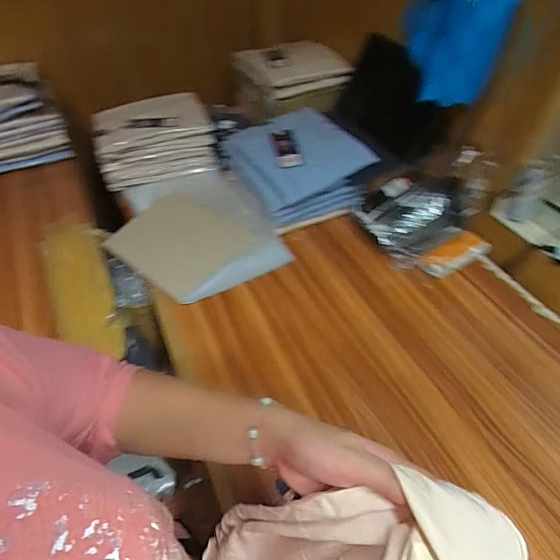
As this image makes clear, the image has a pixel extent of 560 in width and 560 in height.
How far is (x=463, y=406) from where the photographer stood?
21.77 inches

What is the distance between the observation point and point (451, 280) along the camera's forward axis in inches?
27.06

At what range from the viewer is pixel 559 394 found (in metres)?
0.552

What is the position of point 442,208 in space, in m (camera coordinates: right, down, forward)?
(0.288, -0.126, 0.660)

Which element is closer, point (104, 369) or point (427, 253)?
point (104, 369)

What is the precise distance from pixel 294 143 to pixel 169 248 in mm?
334

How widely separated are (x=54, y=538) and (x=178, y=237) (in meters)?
0.643

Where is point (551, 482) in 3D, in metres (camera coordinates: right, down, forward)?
(0.347, 0.259, 0.475)

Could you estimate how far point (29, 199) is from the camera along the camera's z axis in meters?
0.967

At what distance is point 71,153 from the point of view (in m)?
0.959

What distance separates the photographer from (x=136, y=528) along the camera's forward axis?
220mm

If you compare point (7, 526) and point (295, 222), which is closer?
point (7, 526)

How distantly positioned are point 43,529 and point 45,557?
1.2cm

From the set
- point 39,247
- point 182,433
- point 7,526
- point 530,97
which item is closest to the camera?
point 7,526

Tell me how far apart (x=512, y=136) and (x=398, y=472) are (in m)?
0.618

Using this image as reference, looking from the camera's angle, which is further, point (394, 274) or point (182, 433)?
point (394, 274)

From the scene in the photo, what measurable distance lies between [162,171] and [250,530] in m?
0.789

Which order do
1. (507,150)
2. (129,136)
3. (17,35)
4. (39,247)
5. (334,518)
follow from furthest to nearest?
(17,35), (129,136), (39,247), (507,150), (334,518)

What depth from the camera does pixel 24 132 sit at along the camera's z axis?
91.5 cm

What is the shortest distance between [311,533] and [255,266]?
1.645 ft

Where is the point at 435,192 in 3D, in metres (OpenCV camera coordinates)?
(0.276, -0.155, 0.662)

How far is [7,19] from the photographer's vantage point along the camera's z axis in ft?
2.936

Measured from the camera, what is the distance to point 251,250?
2.382ft
